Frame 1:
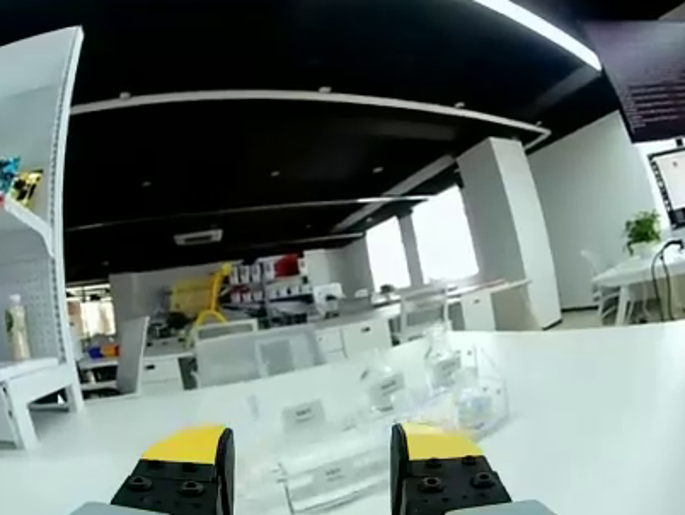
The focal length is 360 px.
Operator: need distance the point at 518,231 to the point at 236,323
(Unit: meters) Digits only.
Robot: 3.45
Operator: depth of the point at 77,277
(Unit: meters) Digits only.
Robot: 5.17
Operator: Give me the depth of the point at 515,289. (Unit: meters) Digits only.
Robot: 4.05
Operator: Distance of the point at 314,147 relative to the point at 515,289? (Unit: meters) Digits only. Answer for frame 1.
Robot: 2.95
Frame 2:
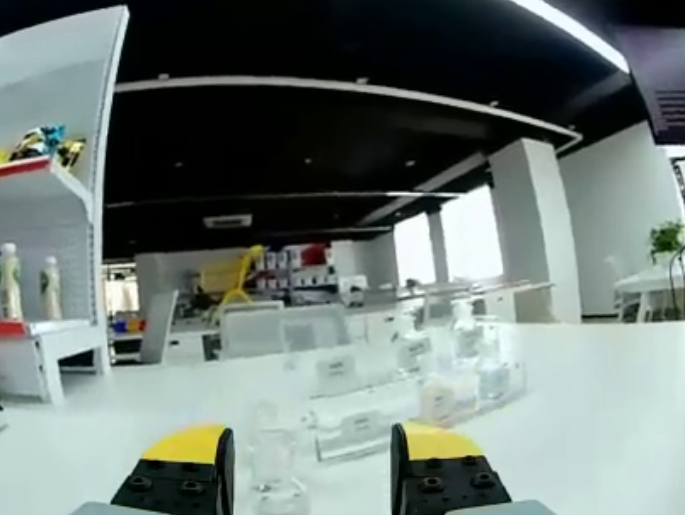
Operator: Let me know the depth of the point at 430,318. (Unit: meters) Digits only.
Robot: 2.82
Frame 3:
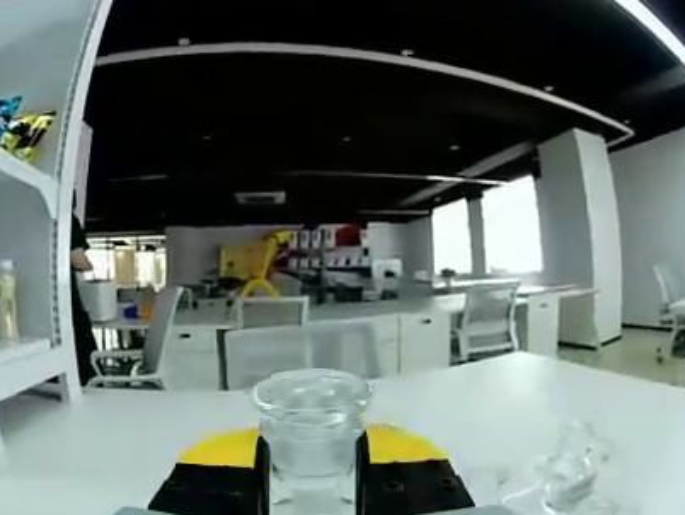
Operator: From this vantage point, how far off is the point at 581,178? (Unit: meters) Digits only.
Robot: 3.40
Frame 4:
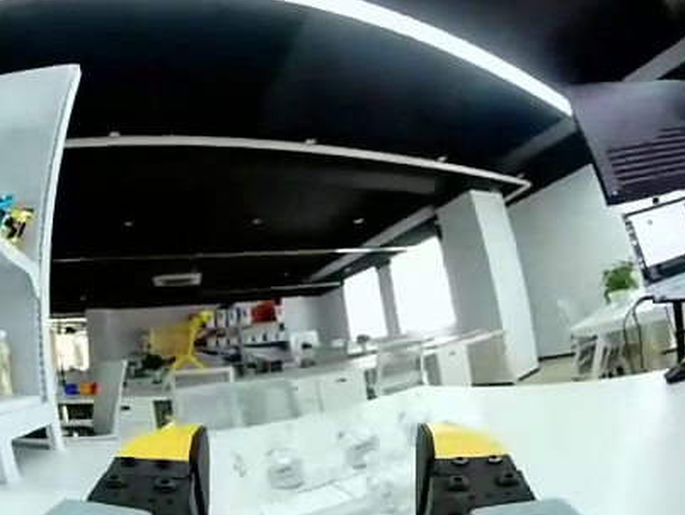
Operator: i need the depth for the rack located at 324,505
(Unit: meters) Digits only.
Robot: 0.36
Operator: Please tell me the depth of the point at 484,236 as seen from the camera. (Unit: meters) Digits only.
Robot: 4.32
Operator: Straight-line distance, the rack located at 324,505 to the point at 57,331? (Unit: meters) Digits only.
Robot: 6.11
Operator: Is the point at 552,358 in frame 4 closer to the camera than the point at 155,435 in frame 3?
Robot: no
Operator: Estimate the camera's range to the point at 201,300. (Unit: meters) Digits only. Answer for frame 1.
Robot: 2.57
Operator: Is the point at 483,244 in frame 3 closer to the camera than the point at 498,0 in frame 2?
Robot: no
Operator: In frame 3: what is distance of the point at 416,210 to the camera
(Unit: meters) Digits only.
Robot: 5.38
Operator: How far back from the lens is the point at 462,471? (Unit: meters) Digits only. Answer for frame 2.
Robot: 0.06
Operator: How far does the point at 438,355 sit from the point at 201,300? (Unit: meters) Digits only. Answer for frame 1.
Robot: 2.40
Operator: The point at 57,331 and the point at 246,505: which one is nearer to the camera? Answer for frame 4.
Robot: point at 246,505
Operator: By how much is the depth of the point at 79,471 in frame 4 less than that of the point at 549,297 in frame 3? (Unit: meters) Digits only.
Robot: 2.23
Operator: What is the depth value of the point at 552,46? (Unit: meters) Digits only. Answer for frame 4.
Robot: 2.32
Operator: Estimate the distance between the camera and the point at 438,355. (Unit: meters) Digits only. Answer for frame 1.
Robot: 0.50
